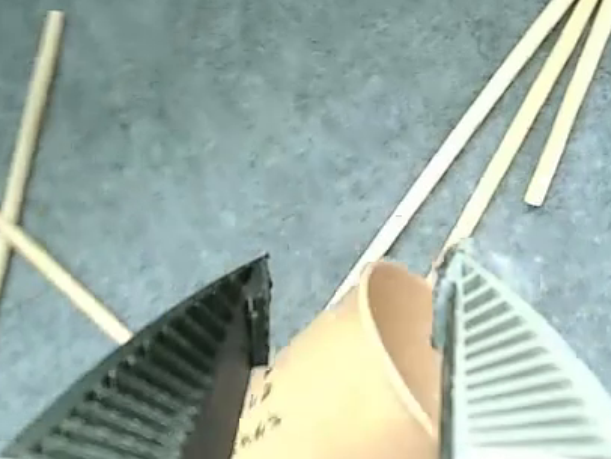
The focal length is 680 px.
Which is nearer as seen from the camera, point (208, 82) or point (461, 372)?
point (461, 372)

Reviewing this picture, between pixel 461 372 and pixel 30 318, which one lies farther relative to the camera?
pixel 30 318

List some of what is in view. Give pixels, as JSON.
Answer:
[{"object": "tan paper cup", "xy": [334, 420]}]

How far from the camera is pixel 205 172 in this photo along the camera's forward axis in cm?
24.3

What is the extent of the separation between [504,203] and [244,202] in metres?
0.090

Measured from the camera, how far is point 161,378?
0.100m

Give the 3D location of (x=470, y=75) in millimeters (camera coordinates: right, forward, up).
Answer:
(55, 227, 52)

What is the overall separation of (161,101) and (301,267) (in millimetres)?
78

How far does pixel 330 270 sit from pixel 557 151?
0.087 metres

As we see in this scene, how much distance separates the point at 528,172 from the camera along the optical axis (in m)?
0.230

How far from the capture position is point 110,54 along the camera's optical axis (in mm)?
240

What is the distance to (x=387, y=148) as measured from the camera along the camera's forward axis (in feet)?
0.767

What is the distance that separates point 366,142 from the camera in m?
0.234

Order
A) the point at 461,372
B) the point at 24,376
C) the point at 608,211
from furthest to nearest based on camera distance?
the point at 24,376 → the point at 608,211 → the point at 461,372

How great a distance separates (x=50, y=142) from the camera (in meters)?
0.249

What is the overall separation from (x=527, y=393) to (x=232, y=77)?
17.1 centimetres

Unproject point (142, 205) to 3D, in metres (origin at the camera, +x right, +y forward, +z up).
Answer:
(-0.060, 0.248, 0.009)

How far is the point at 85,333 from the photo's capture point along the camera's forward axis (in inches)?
10.20
